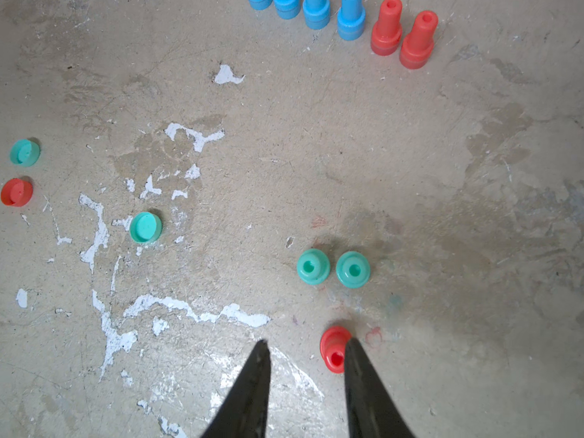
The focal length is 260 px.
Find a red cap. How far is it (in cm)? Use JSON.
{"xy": [418, 45], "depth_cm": 21.8}
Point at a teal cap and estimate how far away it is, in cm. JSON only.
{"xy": [353, 268], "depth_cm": 18.2}
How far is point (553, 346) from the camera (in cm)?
18.5
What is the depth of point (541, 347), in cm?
18.6
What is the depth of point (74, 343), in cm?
22.7
